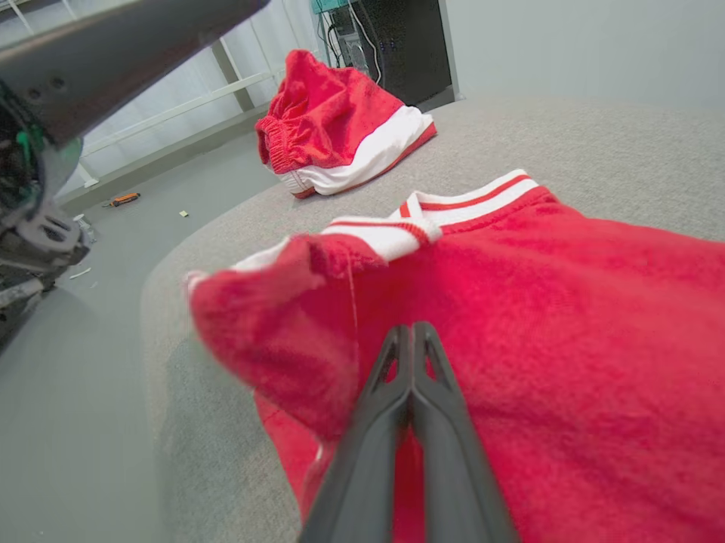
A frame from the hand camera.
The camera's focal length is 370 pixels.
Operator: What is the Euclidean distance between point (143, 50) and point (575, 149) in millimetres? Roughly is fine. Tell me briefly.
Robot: Straight-line distance, point (143, 50) to point (575, 149): 291 millimetres.
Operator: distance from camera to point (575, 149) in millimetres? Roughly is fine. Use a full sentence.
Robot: The distance from the camera to point (575, 149) is 281 millimetres.
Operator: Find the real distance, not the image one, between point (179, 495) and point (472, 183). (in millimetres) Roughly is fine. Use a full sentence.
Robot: The Euclidean distance from point (179, 495) to point (472, 183) measures 250 millimetres.
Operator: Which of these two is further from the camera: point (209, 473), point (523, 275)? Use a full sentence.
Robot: When point (209, 473) and point (523, 275) are compared by camera distance, the farther is point (209, 473).
